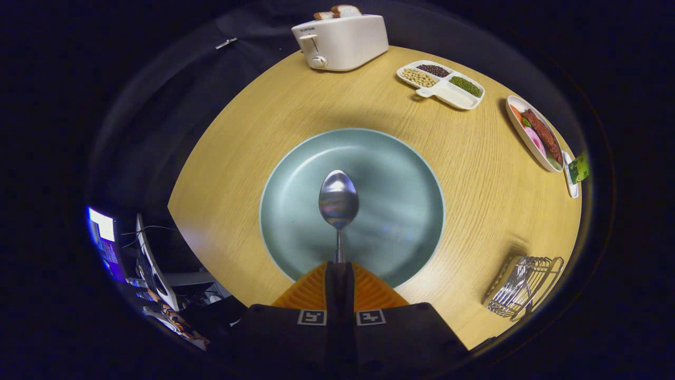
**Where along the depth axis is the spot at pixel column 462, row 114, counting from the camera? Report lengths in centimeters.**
21cm

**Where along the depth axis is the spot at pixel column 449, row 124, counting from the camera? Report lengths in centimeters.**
20cm

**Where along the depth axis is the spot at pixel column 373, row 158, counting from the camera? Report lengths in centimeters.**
20cm

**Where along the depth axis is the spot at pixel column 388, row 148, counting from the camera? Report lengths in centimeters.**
19cm

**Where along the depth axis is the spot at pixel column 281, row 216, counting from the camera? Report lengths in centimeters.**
20cm

